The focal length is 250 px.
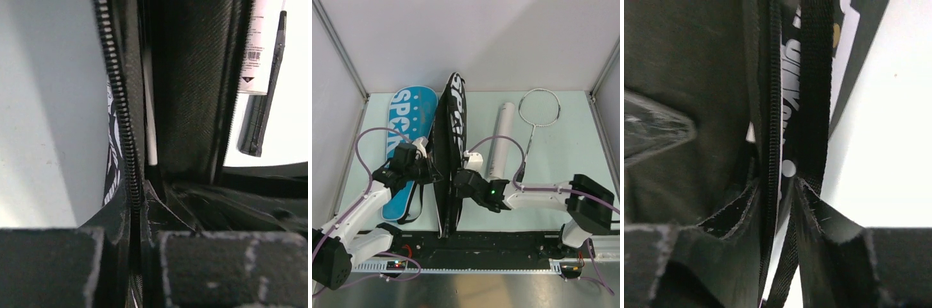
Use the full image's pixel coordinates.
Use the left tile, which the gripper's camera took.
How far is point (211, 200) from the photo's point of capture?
17.3 cm

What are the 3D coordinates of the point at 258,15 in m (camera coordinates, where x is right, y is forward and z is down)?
(0.111, 0.270, -0.147)

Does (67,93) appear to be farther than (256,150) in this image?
No

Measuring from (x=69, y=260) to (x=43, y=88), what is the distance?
0.207 m

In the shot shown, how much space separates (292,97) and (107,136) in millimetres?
366

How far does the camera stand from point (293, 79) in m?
0.442

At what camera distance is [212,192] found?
0.175 metres

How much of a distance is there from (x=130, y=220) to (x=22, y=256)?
0.059m

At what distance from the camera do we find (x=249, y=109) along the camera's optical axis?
38.5cm

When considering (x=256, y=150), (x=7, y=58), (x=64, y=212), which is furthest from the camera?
(x=256, y=150)

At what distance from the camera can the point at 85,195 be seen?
9.89 inches

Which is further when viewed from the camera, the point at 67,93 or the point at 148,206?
the point at 67,93

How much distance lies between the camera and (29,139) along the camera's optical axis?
0.208 meters

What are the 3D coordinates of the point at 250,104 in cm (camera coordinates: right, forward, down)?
(14.6, 38.5, -7.4)

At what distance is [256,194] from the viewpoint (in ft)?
0.607

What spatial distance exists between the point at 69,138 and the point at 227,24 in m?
0.169

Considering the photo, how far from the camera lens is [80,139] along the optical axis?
9.27 inches

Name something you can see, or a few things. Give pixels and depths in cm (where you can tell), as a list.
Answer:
- barcode label (256, 54): 27.8 cm
- zipper (120, 129)
